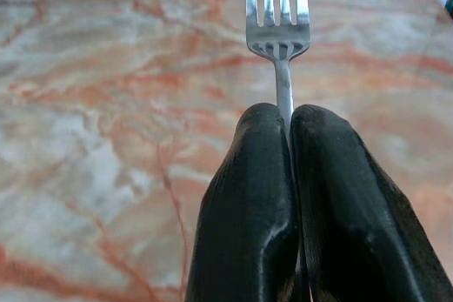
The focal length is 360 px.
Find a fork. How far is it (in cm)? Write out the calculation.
Position in the image: (279, 43)
Endpoints: (246, 42), (309, 42)
Size in the image = 309 - 246 = 63 px
Real size ~ 2.3 cm
Depth = focal length * real size / size in the image = 360 * 2.3 / 63 = 13.1 cm
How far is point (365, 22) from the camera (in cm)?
54.1
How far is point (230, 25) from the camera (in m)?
0.504
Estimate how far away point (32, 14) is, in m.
0.531
